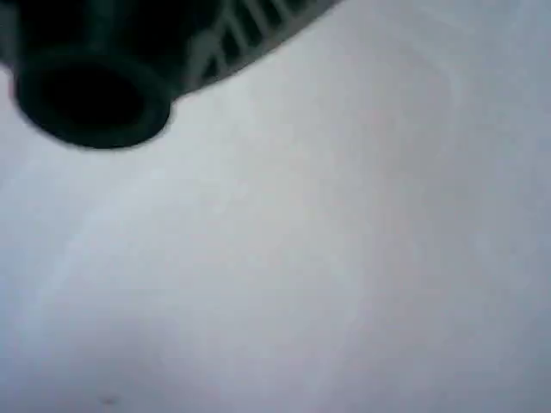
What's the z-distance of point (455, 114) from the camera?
around 6.7 inches
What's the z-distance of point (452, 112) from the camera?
around 6.7 inches
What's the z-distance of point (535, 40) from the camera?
around 6.1 inches
